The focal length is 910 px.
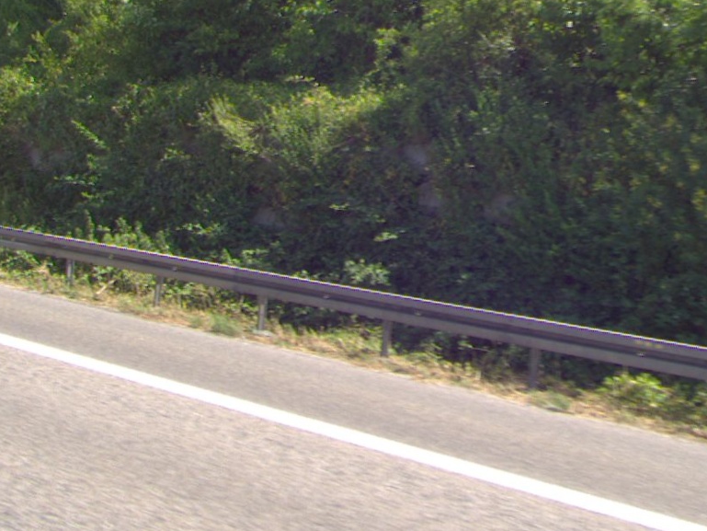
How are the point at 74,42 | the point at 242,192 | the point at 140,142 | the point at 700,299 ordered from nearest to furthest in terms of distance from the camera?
the point at 700,299
the point at 242,192
the point at 140,142
the point at 74,42

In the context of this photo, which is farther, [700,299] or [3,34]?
[3,34]

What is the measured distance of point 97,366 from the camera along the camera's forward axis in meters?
8.70

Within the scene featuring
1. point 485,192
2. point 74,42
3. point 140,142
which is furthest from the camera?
point 74,42

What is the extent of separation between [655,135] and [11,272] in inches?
463

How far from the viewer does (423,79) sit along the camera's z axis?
1461 centimetres

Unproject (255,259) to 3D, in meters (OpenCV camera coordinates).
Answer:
(-1.61, -0.12, 15.28)

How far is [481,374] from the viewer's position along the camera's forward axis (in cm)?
1070

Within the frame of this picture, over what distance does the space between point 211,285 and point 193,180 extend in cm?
505

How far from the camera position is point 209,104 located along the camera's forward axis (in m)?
17.2

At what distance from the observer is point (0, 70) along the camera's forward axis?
22.7 meters

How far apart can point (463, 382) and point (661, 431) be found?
2228 millimetres

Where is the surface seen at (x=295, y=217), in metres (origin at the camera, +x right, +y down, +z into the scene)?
(-0.93, -0.77, 15.07)

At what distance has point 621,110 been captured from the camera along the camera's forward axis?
13492 mm

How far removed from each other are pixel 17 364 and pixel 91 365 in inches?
29.2

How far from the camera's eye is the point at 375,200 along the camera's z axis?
46.9ft

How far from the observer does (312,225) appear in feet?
50.0

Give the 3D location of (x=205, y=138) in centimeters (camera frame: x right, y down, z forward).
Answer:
(-269, -226, 1686)

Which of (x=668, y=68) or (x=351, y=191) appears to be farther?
(x=351, y=191)

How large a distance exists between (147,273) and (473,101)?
18.4ft

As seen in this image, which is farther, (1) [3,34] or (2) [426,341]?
(1) [3,34]

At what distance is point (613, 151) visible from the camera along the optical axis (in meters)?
12.6

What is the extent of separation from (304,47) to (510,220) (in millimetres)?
6624
